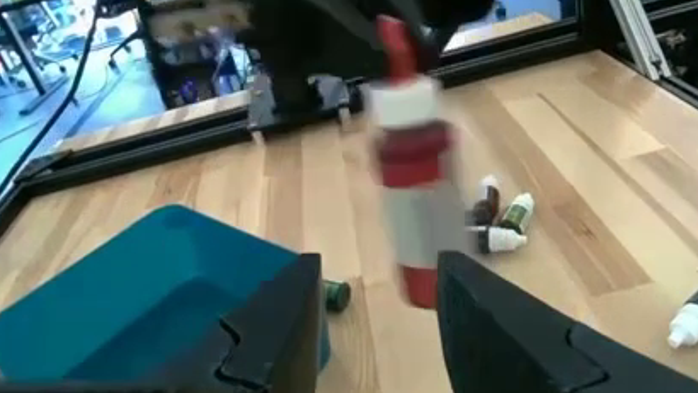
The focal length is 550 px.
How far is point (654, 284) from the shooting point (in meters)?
0.34

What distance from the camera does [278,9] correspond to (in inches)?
9.33

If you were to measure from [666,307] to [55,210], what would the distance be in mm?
614

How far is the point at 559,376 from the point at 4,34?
5.13m

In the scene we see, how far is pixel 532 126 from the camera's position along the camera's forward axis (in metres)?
0.54

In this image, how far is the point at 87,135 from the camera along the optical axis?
0.80m

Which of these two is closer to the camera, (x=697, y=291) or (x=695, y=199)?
(x=697, y=291)

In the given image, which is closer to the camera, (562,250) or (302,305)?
(302,305)

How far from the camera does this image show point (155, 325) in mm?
418

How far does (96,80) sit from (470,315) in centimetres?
469.5

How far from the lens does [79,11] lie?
413.2 cm

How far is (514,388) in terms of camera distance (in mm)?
72

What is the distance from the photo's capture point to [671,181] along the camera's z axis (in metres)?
0.42

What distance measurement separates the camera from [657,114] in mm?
500

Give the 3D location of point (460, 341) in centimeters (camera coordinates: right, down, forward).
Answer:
(1.8, 2.4, 9.2)

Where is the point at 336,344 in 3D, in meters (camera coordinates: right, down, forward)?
(-0.009, 0.096, 0.361)

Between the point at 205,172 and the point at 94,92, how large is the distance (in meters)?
3.84

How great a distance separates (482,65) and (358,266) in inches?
13.39

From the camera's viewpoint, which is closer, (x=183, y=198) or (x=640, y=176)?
(x=640, y=176)

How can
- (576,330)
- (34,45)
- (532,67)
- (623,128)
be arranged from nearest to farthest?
1. (576,330)
2. (623,128)
3. (532,67)
4. (34,45)

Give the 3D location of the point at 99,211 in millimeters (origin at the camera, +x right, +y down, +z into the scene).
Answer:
(-277, 17, 603)

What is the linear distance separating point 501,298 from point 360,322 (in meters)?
0.30

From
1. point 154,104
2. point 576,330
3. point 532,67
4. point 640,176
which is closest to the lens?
point 576,330
